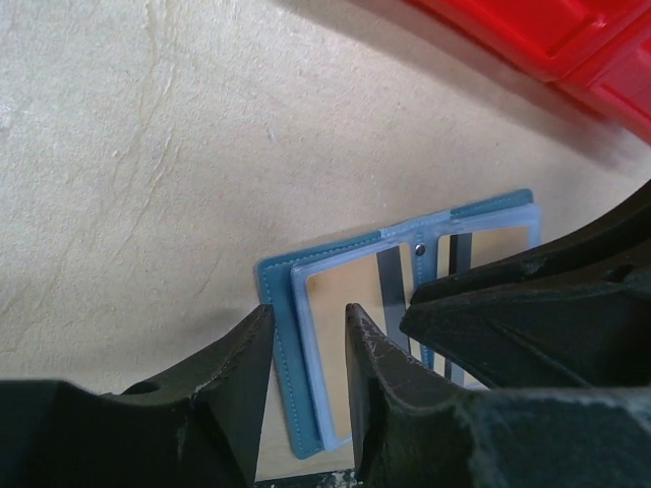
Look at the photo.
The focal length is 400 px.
Input: Tell me the distance from the viewpoint to the surface at [87, 354]. No need to be exact.
Output: 142 mm
Input: Find the depth of the surface at [233, 19]. No need to be exact.
Output: 139 mm
Input: please estimate depth for the surface at [65, 214]
No need to be exact.
Output: 130 mm
Input: Pick the nearer of the surface at [552, 52] and the surface at [1, 329].
Output: the surface at [1, 329]
